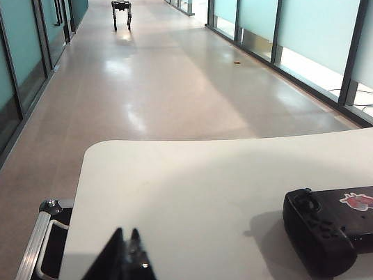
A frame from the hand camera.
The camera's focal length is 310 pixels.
<question>tcp to the remote control at pixel x=328, y=224 along the approach axis, how far
Report lengths in cm. Tell me briefly.</question>
<answer>18.9 centimeters in the pointing direction.</answer>
<question>Which direction and how far sideways to align the fingertips with the remote control at pixel x=328, y=224, in cm? Tell me briefly.</question>
<answer>20.1 centimeters to the right or so.</answer>
